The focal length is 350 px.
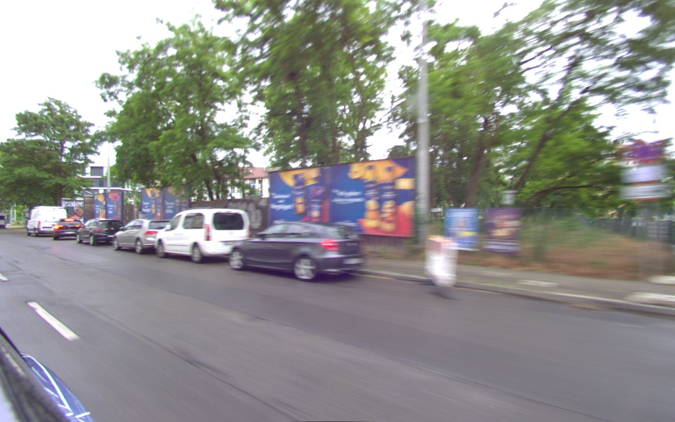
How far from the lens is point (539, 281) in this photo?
7.90 metres

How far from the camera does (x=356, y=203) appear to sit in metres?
12.7

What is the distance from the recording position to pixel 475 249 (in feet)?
32.4

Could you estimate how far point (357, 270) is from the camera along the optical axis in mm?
8262

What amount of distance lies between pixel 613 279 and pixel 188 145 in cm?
1773

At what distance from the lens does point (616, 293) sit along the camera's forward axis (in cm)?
651

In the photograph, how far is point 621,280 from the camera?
7732mm

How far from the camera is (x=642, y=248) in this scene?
9.36 metres

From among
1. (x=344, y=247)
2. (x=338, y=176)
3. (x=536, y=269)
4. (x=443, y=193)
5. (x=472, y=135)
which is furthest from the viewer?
(x=472, y=135)

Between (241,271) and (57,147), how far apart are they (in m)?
47.9

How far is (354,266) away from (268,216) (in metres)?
8.62

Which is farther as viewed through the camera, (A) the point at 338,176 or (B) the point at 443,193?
(B) the point at 443,193

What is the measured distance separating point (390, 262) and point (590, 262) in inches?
208

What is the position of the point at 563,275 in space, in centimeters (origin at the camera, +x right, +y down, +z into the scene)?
(556, 154, 845)

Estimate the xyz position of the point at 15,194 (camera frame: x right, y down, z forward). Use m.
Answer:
(-46.15, -2.16, 51.15)

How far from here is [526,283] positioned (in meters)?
7.84

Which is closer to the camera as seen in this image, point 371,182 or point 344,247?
point 344,247

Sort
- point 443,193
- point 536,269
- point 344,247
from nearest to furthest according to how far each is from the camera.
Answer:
1. point 344,247
2. point 536,269
3. point 443,193

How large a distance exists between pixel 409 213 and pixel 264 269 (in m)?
4.99

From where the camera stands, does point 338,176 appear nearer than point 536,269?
No

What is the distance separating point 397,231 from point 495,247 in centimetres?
309

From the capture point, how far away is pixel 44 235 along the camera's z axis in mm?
28122

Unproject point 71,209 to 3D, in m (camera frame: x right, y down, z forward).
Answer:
(-31.32, -0.07, 42.19)
